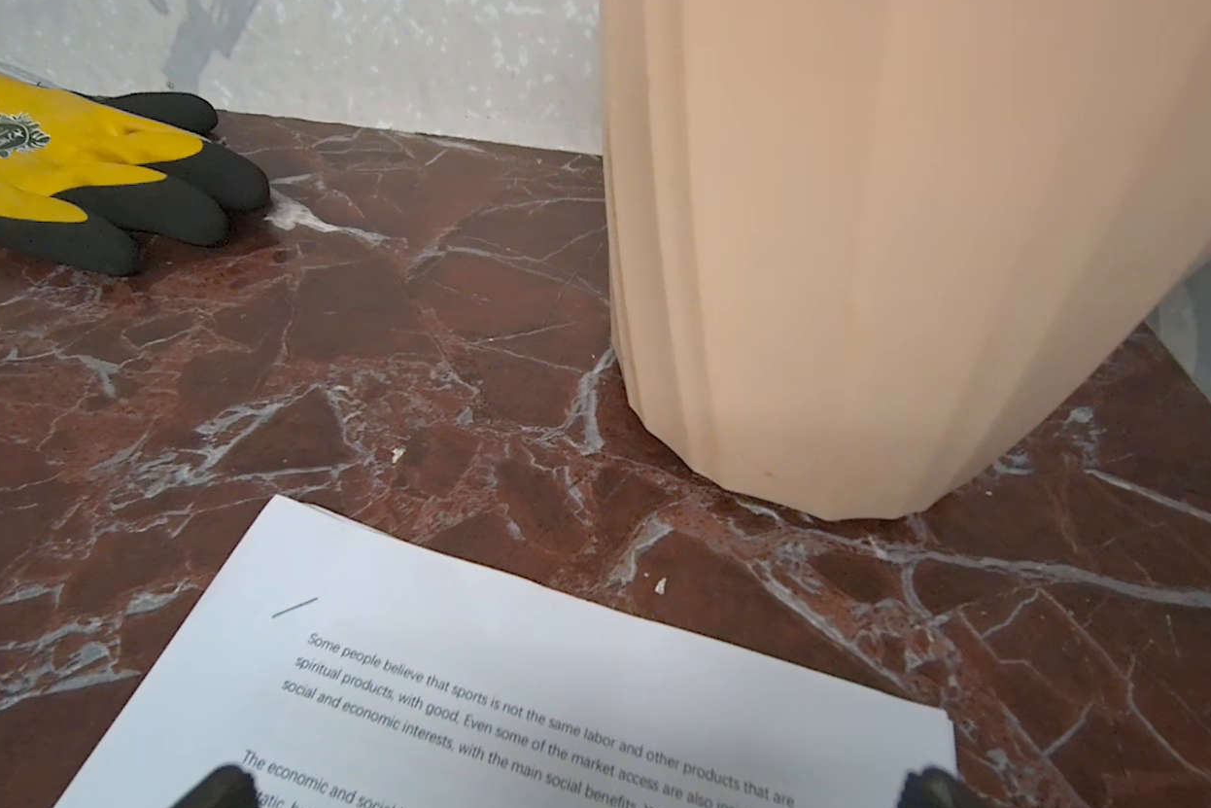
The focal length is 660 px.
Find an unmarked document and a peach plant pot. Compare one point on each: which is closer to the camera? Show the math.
Unmarked document: pixel (550, 641), depth ≈ 19.4 cm
Peach plant pot: pixel (924, 186), depth ≈ 13.3 cm
Depths: 13.3 < 19.4
Closer to the camera: peach plant pot
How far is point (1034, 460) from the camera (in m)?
0.259
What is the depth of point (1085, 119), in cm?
11.5
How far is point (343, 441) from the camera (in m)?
0.240
